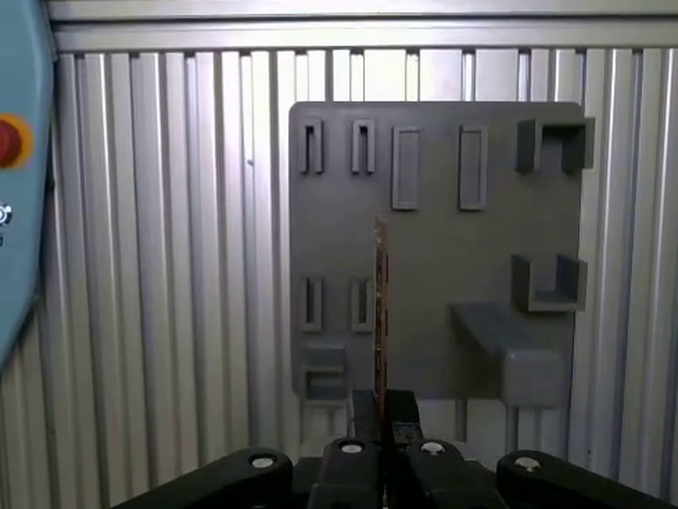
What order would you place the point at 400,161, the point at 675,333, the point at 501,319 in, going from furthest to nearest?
the point at 675,333 → the point at 400,161 → the point at 501,319

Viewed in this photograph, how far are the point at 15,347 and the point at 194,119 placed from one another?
0.220 meters

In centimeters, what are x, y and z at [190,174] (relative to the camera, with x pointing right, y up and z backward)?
(-10.8, 5.8, -39.5)

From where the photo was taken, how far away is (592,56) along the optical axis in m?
0.380

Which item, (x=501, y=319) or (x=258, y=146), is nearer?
(x=501, y=319)

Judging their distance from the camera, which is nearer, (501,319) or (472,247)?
(501,319)

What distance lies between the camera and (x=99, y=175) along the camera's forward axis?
1.288 feet

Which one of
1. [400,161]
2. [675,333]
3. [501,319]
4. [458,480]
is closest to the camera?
[458,480]

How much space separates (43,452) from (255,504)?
393mm

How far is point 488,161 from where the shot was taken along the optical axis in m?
0.382

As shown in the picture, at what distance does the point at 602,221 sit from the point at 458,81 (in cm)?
14.6

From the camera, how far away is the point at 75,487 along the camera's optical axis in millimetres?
426

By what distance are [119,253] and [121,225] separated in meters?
0.021

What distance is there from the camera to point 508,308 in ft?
1.306

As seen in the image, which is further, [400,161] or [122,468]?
[122,468]

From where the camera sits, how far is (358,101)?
379 millimetres

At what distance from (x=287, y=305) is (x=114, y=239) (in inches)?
5.39

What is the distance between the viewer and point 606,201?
39.5cm

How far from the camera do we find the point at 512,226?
389 millimetres

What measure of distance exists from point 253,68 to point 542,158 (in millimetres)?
214

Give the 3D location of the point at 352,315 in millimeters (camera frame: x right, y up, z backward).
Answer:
(10, -42, -380)

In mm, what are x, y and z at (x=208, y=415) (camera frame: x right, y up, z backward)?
(-99, -122, -418)

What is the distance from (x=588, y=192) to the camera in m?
0.393
